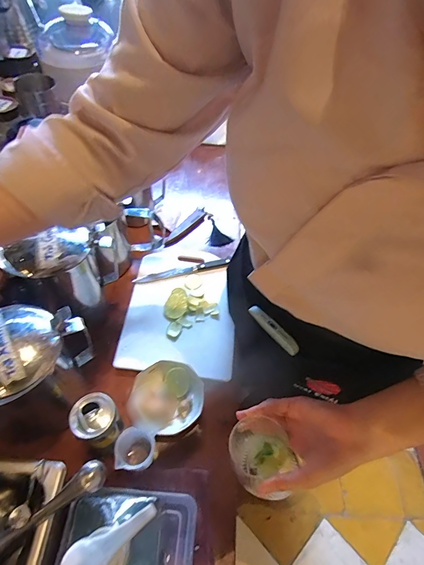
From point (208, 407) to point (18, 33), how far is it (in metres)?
1.231

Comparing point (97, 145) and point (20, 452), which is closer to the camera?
point (97, 145)

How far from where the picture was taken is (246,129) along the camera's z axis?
0.237 meters

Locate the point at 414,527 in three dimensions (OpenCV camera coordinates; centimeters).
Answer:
(68.2, 82.6, 111.9)

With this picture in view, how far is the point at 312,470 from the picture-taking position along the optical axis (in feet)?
1.095

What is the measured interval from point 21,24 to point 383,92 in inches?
50.88

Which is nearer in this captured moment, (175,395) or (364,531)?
(175,395)

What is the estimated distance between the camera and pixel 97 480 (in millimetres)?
308

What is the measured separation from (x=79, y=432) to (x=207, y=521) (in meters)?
0.245

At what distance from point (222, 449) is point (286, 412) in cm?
22.2

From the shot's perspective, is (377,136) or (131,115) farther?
(131,115)

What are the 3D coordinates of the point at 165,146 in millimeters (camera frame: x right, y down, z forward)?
(-43, -125, 306)

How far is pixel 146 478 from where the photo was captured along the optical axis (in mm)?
502

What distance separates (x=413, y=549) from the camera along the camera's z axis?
108.7 cm

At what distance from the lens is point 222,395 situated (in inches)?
23.61

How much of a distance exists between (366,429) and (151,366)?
36.4cm

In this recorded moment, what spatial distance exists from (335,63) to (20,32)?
1.265 meters

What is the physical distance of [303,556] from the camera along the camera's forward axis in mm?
1053

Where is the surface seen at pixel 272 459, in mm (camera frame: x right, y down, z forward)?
(84, 246, 462)

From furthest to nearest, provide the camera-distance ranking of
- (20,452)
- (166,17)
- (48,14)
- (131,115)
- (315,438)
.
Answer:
(48,14) → (20,452) → (315,438) → (131,115) → (166,17)

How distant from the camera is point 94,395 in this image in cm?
43.9

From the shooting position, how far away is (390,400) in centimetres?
32.9

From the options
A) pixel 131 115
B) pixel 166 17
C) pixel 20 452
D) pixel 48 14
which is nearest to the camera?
pixel 166 17
